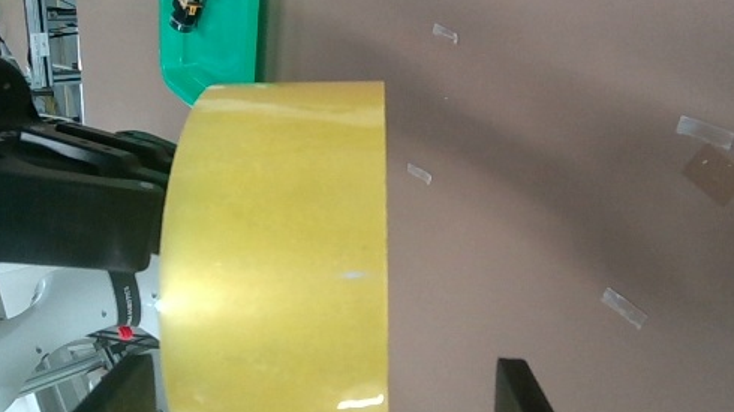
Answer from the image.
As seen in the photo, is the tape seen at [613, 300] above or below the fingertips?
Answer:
Above.
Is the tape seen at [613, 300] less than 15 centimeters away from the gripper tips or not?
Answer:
No.
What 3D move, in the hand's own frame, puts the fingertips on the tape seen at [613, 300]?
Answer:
Right 18.0 centimeters / down 6.2 centimeters / forward 22.4 centimeters.
